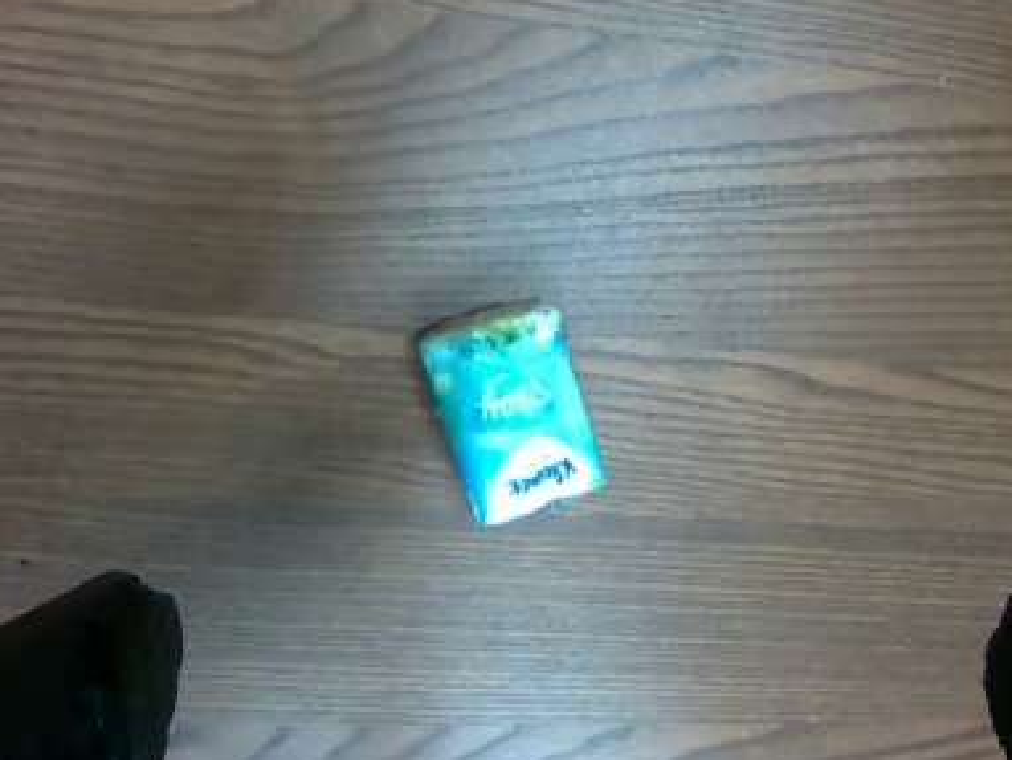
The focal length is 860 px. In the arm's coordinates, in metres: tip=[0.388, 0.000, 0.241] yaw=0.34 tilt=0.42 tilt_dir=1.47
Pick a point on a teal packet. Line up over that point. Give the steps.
Teal packet: at (494, 356)
Where the gripper would land: (460, 373)
Offset right in the picture ≈ 0.013 m
Offset up in the picture ≈ 0.006 m
Picture right, in the arm's axes = (cos(yaw), sin(yaw)) = (cos(0.34), sin(0.34)) = (0.943, 0.333)
Picture up, in the arm's axes = (-sin(yaw), cos(yaw)) = (-0.333, 0.943)
Move = offset right × picture right + offset up × picture up = 0.013 × (0.943, 0.333) + 0.006 × (-0.333, 0.943) = (0.010, 0.010) m
Target = tip + move = (0.388, 0.000) + (0.010, 0.010) = (0.398, 0.010) m
Distance to move = √(0.010² + 0.010²) = 0.014 m
Lined up before the move (within 0.02 m)? 0.014 < 0.02, so yes
